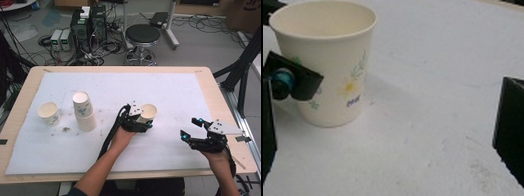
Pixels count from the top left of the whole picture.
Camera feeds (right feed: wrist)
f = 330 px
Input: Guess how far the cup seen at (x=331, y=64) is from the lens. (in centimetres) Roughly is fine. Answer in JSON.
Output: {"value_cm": 22}
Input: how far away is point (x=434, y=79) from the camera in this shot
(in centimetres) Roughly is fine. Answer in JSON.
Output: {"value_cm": 32}
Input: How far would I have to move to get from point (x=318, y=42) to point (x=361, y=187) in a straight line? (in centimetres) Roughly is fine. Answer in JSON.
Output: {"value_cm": 10}
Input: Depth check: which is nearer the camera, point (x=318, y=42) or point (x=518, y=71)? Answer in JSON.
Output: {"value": "point (x=318, y=42)"}
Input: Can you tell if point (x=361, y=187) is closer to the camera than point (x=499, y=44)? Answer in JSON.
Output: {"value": true}
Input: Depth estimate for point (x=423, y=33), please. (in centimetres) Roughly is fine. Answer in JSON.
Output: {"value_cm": 39}
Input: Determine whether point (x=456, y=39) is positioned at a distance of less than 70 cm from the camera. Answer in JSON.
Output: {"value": true}
